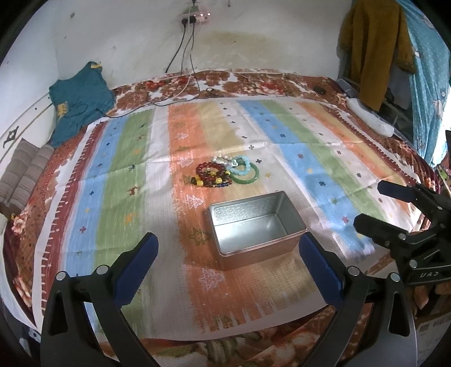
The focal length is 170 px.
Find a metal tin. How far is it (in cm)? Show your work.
Position in the image: (259, 228)
Edges: (252, 196), (265, 259)
Size in pixels = sqrt((265 - 252)^2 + (259 - 196)^2) = 64 px
Physical size ≈ 10.8 cm
Depth = focal length * physical size / size in pixels = 170 * 10.8 / 64 = 28.7 cm
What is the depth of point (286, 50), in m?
0.878
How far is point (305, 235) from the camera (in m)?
0.100
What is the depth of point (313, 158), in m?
0.484
